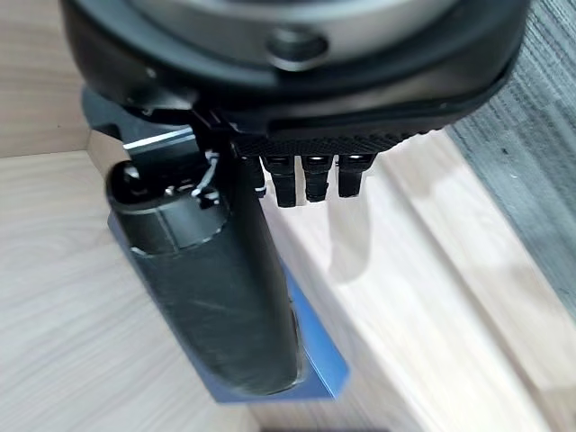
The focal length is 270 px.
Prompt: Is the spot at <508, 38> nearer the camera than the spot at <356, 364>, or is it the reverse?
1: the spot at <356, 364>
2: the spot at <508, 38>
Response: 2

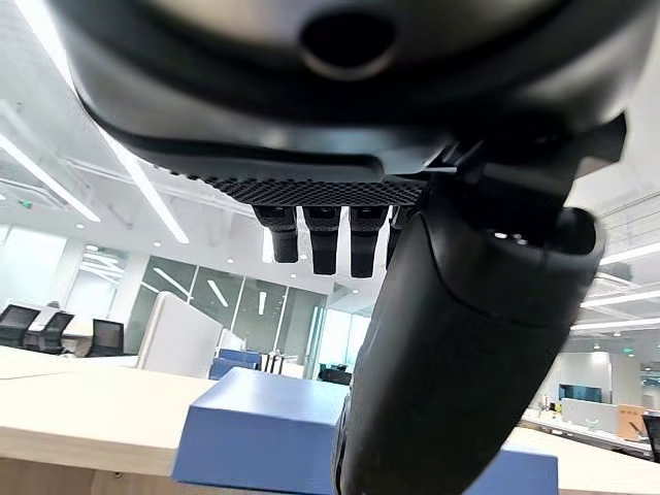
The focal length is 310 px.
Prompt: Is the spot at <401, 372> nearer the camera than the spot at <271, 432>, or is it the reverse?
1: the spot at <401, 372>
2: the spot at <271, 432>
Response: 1

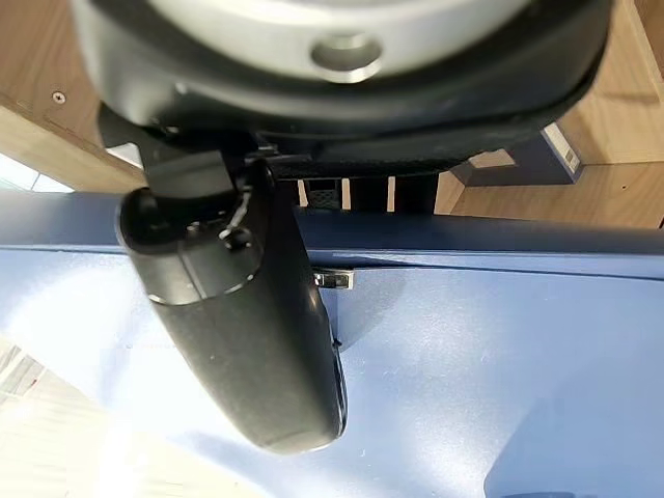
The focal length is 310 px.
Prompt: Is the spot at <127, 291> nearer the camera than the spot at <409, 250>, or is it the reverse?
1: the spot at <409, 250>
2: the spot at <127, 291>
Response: 1

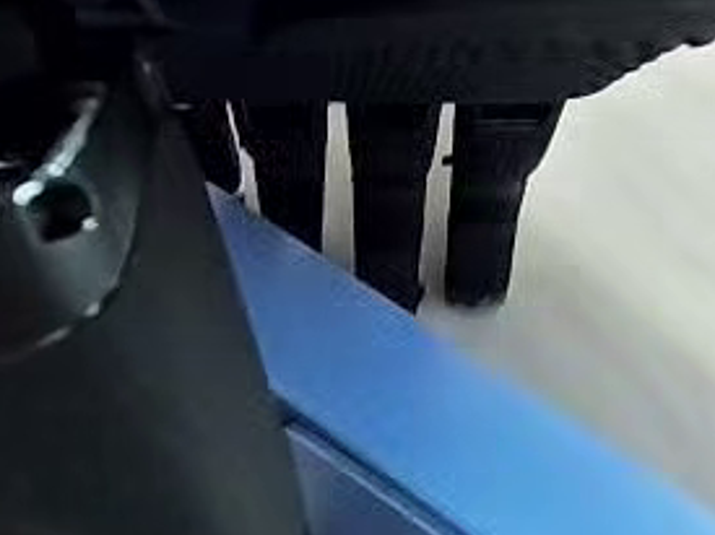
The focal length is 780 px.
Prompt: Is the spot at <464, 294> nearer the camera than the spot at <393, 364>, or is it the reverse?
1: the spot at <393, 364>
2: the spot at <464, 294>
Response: 1

